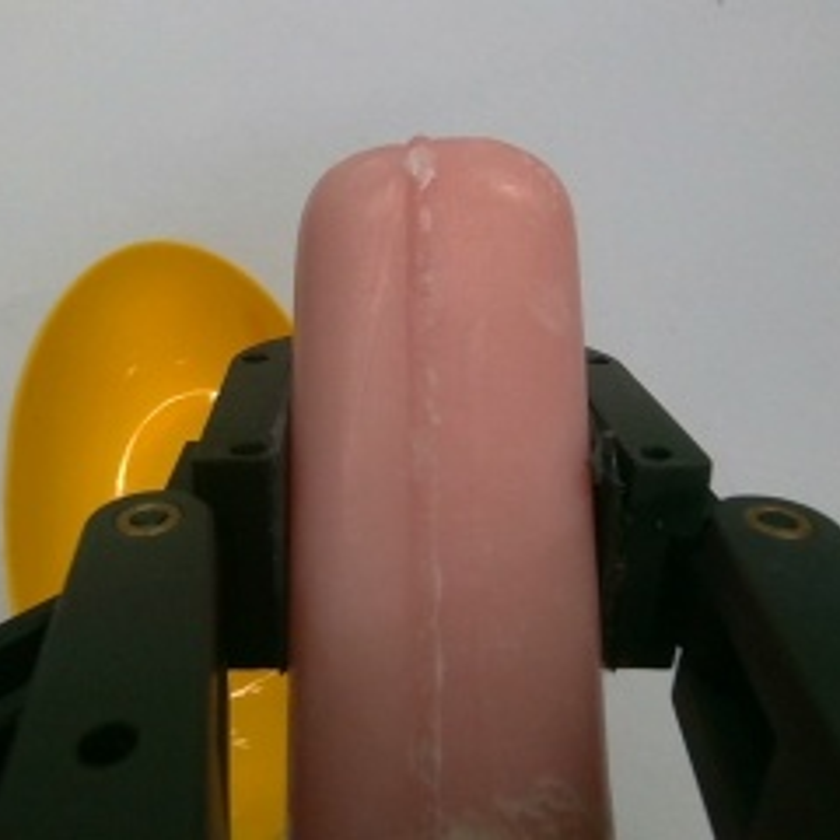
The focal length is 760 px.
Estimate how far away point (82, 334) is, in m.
0.170
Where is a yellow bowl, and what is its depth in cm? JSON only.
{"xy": [162, 313], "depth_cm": 18.0}
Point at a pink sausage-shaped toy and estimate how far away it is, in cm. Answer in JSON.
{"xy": [446, 708], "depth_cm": 7.4}
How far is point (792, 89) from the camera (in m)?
0.270
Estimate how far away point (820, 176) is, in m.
0.257
